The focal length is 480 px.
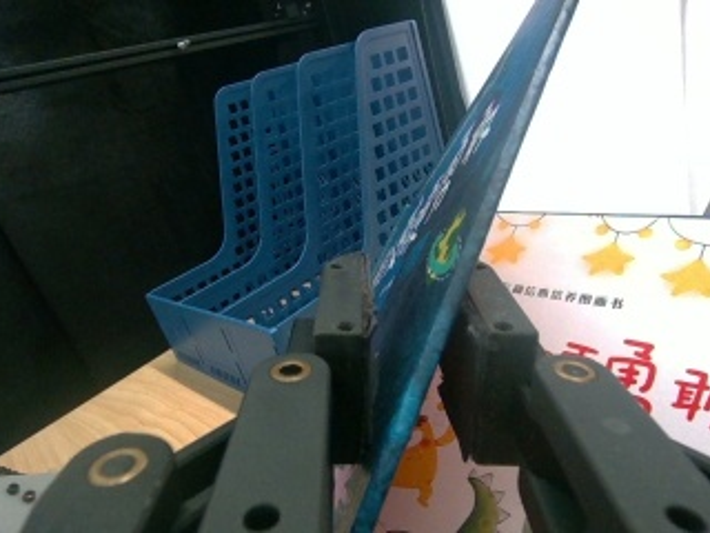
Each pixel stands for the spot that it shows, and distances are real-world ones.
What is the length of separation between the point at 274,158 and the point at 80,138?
0.861m

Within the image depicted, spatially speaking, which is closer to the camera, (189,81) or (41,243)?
(41,243)

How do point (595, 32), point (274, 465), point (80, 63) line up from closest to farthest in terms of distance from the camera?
point (274, 465), point (80, 63), point (595, 32)

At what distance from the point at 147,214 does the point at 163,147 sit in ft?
0.597

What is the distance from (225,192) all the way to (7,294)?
2.637 feet

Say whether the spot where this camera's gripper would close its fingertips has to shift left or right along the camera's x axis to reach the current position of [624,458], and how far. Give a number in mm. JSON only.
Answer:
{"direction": "right", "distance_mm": 19}

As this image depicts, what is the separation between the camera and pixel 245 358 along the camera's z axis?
420 millimetres

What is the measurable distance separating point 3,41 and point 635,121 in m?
1.722

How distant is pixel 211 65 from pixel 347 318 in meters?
1.444

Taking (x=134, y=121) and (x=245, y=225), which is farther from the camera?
(x=134, y=121)

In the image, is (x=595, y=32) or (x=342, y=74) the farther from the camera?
(x=595, y=32)

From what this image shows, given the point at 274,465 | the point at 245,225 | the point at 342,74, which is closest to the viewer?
the point at 274,465

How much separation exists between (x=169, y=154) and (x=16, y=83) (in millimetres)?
357

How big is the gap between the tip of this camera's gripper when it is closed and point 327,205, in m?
0.394

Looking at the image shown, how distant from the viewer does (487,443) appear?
2.98 inches

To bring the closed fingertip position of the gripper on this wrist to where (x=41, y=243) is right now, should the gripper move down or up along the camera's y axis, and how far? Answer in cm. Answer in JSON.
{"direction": "up", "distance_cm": 6.1}

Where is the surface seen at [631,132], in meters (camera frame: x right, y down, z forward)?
(0.882, -0.429, 1.515)

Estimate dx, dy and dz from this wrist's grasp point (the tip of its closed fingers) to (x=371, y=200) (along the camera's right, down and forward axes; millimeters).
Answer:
(4, -64, 315)

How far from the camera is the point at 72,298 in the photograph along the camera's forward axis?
1.179 metres

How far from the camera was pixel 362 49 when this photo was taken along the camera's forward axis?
0.405 m

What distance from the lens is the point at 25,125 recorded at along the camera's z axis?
109.7 centimetres

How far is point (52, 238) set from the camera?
1143mm

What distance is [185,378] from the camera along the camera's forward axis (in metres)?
0.531

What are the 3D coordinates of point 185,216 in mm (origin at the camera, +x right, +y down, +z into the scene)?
(-470, -139, 1346)

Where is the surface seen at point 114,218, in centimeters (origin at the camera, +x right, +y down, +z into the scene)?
(-60.9, -12.1, 122.8)

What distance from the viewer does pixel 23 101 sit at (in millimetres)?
1091

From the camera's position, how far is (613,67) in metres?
1.465
